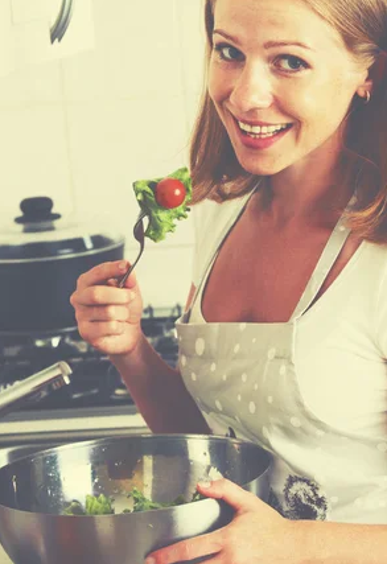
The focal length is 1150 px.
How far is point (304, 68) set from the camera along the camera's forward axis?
48.7 inches

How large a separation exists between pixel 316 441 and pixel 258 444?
7 centimetres

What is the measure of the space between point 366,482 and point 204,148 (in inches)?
20.6

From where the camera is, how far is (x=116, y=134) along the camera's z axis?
2.37 meters

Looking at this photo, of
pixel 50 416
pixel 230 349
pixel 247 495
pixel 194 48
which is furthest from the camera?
pixel 194 48

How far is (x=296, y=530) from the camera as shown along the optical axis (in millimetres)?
1158

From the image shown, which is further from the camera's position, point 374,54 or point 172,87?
point 172,87

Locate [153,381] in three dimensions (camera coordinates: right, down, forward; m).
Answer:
(-0.05, 0.13, 1.55)

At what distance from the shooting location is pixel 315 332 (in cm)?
129

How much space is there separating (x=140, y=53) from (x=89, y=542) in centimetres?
143

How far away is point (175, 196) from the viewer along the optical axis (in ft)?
4.29

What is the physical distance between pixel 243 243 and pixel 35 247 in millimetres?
637

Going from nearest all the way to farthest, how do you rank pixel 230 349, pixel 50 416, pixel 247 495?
pixel 247 495 < pixel 230 349 < pixel 50 416

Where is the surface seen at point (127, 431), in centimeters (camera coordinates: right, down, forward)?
(-10, 24, 183)

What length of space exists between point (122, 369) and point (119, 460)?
7.2 inches

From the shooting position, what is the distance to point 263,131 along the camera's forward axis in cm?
127

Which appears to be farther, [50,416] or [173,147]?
[173,147]

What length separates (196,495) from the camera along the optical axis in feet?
3.84

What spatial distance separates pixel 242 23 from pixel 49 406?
901 millimetres

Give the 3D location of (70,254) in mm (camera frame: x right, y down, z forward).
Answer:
(-218, -49, 2045)

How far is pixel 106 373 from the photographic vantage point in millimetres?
2022

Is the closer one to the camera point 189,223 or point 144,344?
point 144,344

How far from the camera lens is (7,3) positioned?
1.48 metres
